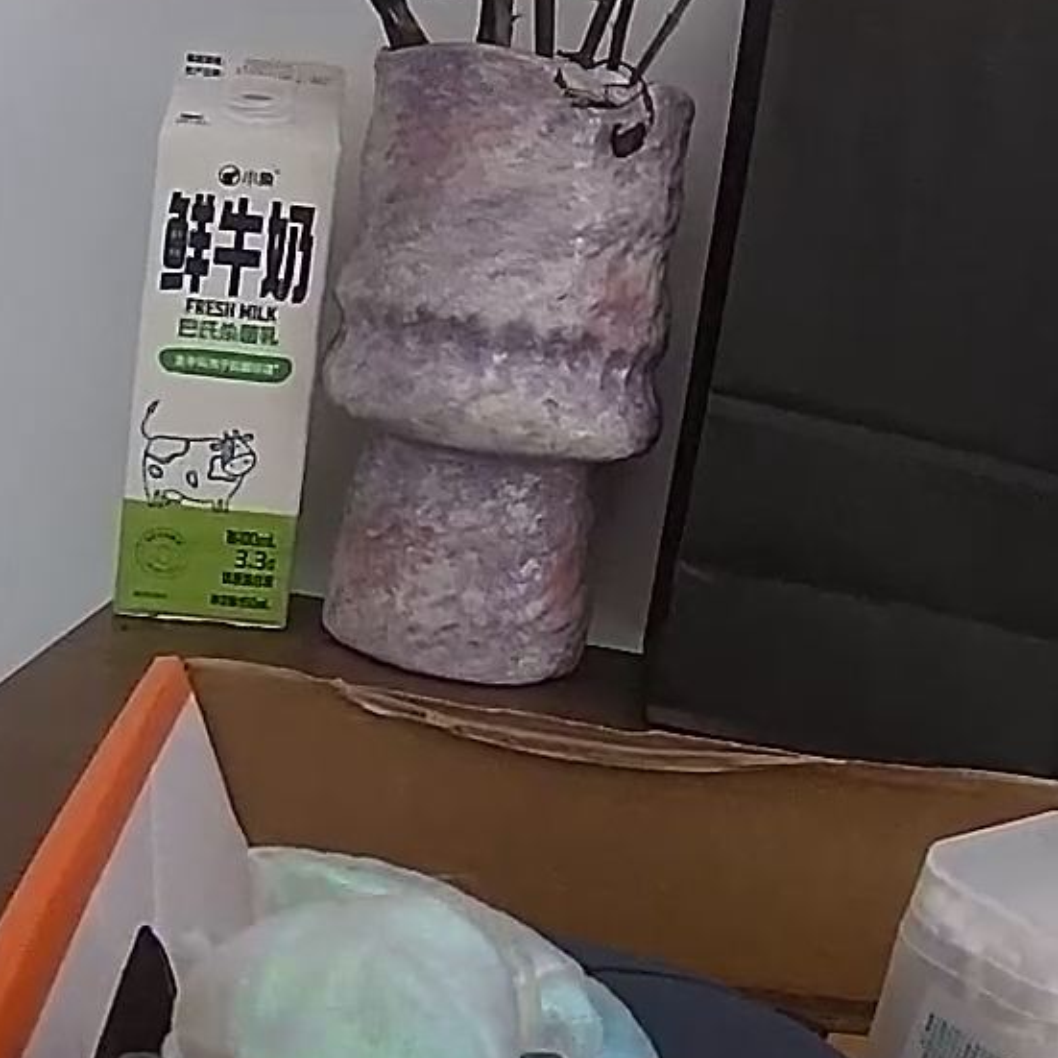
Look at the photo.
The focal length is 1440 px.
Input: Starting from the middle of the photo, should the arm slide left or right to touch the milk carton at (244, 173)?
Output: left
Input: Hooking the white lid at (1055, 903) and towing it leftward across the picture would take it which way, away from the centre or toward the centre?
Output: toward the centre
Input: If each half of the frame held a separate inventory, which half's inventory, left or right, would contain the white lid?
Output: right
